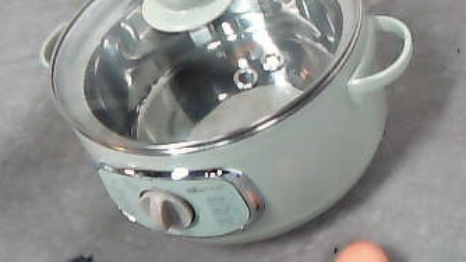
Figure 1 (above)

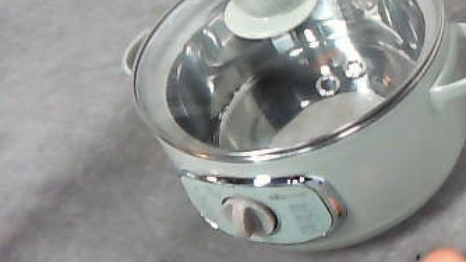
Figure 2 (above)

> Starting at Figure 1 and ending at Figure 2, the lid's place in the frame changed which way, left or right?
Right
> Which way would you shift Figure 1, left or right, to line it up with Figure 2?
Right
